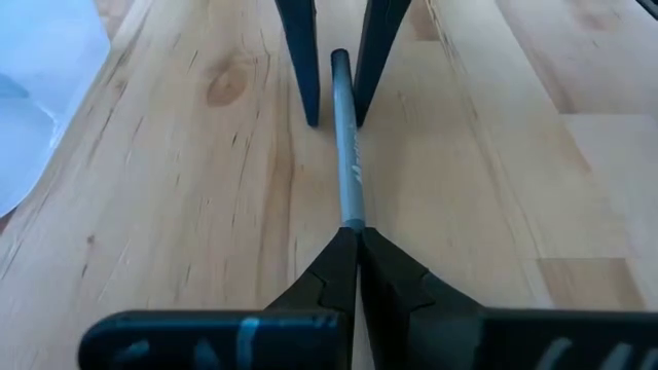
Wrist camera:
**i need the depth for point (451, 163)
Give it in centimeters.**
~13.5 cm

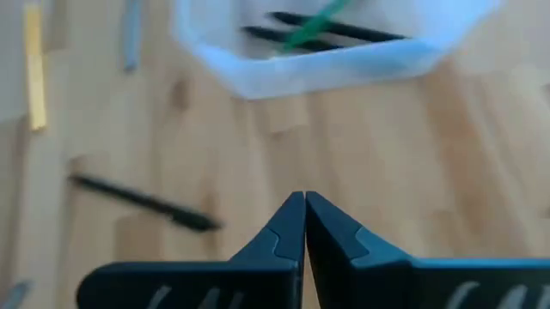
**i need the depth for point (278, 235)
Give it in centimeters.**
~6.9 cm

